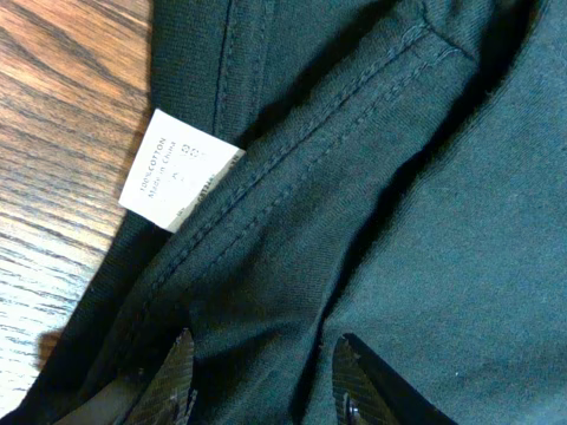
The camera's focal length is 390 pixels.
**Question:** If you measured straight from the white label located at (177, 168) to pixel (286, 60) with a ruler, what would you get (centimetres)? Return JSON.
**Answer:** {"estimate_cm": 4.0}

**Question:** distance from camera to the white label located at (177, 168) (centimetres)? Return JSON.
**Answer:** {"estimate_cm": 9.7}

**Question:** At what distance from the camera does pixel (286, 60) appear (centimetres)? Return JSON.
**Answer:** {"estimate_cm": 10.0}

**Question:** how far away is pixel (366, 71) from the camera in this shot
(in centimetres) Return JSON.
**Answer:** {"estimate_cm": 10.2}

